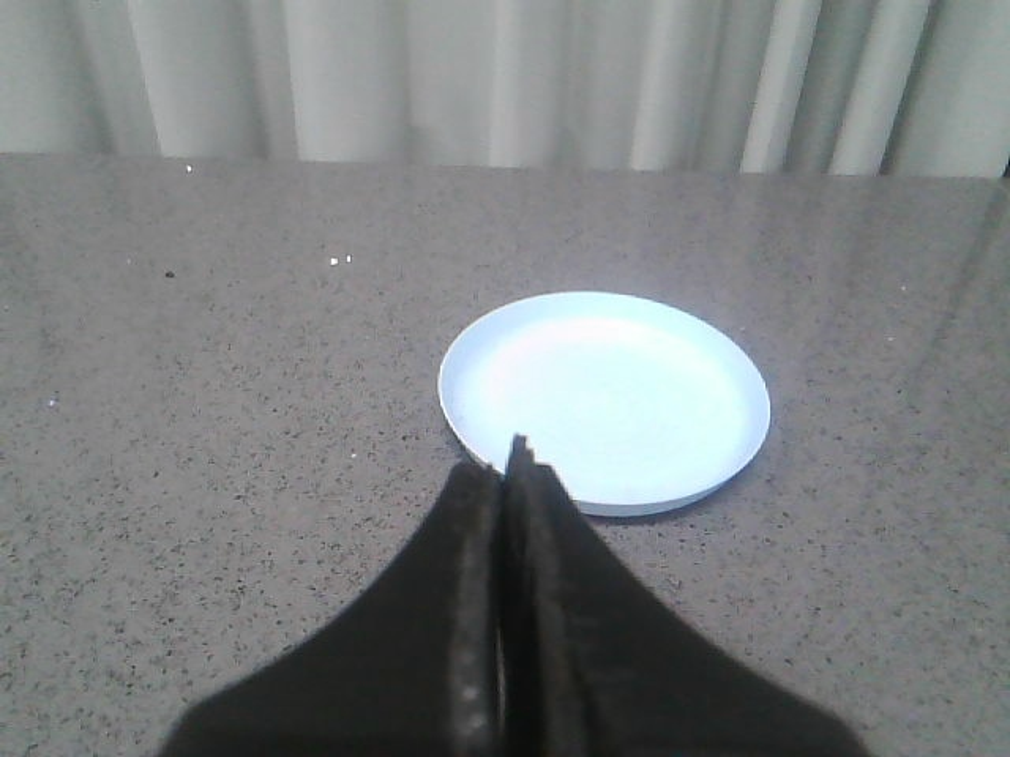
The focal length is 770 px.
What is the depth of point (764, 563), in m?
0.362
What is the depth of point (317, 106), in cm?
69.3
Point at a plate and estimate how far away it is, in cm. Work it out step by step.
Location: (628, 395)
Edge pixels: (464, 329), (744, 464)
Size in pixels = sqrt((744 - 464)^2 + (464 - 329)^2) = 311 px
Actual size ≈ 18.0 cm
Distance from the camera = focal length * actual size / size in pixels = 770 * 18.0 / 311 = 44.6 cm
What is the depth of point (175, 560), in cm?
35.7
